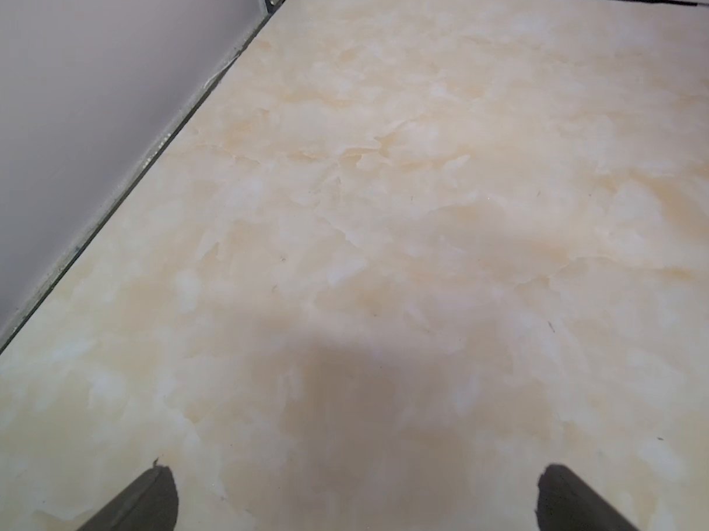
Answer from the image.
[request] Give the 3D distance separating the point at [274, 102] and the point at [456, 236]. I need it in centimeters.
[reply] 16.6 cm
[request] Camera distance of the point at [622, 46] (centimeters)?
[reply] 28.3 cm
[request] Give me the depth of the point at [456, 236]. I need it in centimeters.
[reply] 21.5 cm
[request] In this image, which is closer: the point at [308, 337] or the point at [418, 461]?
[reply] The point at [418, 461]
[request] Is the point at [701, 146] more remote from the camera than the point at [91, 432]?
[reply] Yep
[request] So how far away from us is the point at [274, 102] in this picture (centimeters)?
[reply] 28.7 cm
